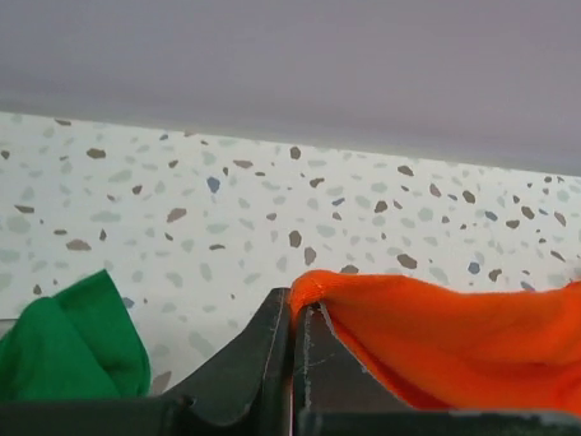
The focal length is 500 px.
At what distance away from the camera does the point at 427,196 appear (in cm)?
54.3

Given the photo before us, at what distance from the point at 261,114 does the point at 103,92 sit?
0.175 meters

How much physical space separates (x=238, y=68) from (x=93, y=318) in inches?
12.85

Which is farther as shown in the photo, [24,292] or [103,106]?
[103,106]

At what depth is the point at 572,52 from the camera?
0.513 metres

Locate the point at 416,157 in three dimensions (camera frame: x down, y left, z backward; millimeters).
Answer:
(-72, -150, -584)

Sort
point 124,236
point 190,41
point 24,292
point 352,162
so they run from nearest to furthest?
point 24,292
point 124,236
point 190,41
point 352,162

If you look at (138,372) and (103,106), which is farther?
(103,106)

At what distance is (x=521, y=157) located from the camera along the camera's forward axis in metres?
0.611

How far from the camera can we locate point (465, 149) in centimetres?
60.4

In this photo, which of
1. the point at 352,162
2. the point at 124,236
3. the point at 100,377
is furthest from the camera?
the point at 352,162

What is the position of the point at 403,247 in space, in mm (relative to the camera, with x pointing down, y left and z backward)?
(30, -114, -494)

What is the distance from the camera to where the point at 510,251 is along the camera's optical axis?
510 mm

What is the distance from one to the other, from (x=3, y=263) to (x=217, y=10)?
0.298 meters

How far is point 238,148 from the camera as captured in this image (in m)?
0.552

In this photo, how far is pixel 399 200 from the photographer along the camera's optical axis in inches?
21.05

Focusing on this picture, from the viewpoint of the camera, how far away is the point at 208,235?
47.3 cm

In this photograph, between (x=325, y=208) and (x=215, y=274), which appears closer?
(x=215, y=274)

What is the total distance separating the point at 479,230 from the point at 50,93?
0.493m

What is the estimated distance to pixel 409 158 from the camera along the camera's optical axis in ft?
1.904

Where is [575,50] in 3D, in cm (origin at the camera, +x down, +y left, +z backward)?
(-18.0, -30.6, -51.1)

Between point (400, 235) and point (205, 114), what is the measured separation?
260 millimetres

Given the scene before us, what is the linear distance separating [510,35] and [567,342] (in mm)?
323
